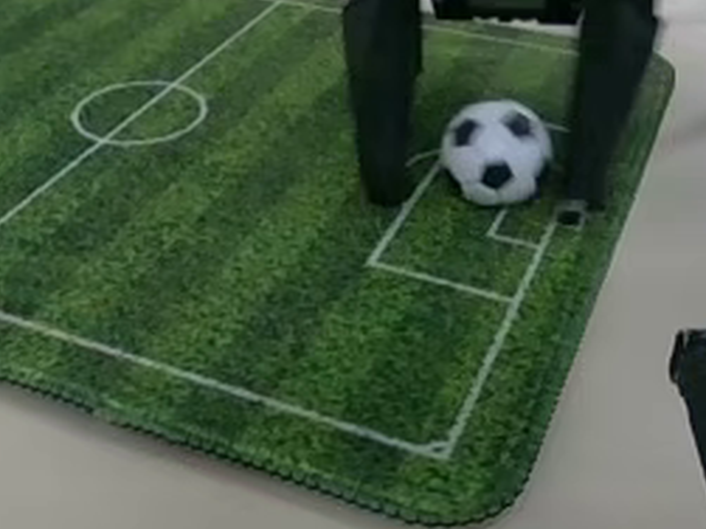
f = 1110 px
(1) Work out how far the ball near column 496, row 142 is from the camera's viewpoint.
(1) 11 cm
(2) 23 cm
Solution: (2) 23 cm
(2) Quick one: is the ball near column 496, row 142 under 1.1 cm wide?
(1) Yes
(2) No
Solution: (2) No
